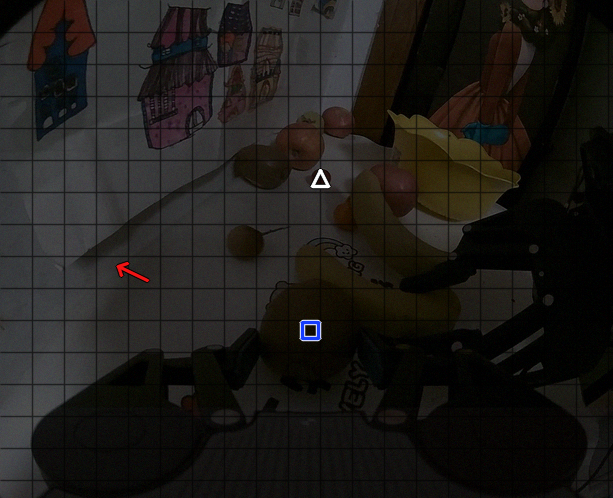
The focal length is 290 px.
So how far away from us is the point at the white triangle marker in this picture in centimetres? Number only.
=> 33.9
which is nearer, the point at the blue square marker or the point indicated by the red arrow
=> point at the blue square marker
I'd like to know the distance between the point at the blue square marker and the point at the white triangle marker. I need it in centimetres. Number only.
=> 24.8
